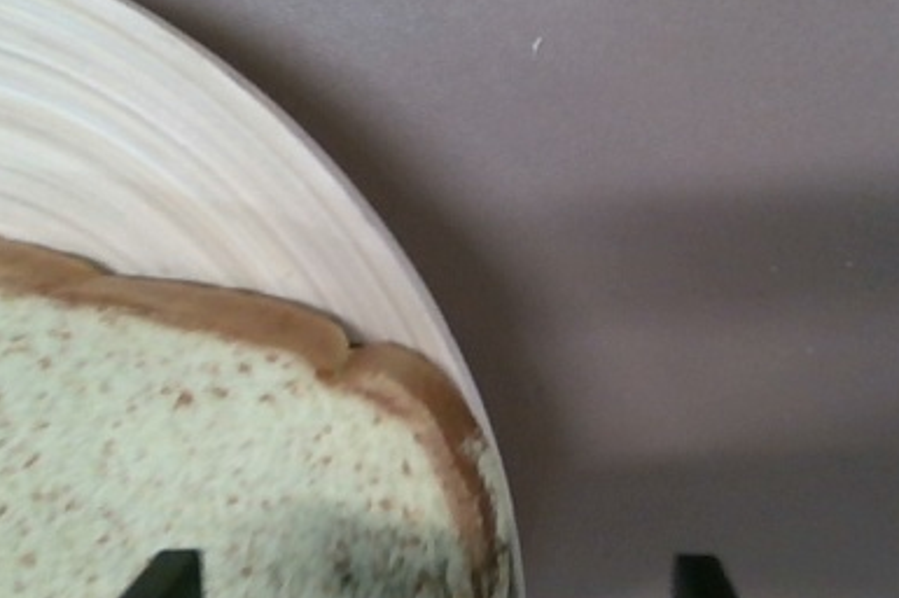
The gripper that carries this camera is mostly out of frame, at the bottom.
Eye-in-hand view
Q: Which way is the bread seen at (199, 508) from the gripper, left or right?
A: Left, no doubt.
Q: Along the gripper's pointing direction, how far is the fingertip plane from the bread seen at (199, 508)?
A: Roughly 35mm.
